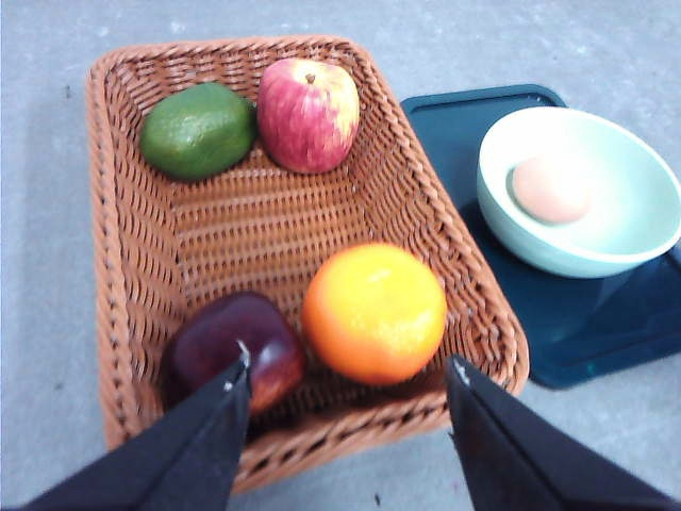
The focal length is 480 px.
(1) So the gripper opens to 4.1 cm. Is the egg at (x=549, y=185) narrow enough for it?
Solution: Nope
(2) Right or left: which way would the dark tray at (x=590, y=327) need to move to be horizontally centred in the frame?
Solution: Left
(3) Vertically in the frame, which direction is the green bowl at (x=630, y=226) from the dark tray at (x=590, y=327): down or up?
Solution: Up
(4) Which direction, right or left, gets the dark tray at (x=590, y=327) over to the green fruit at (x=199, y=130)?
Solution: Left
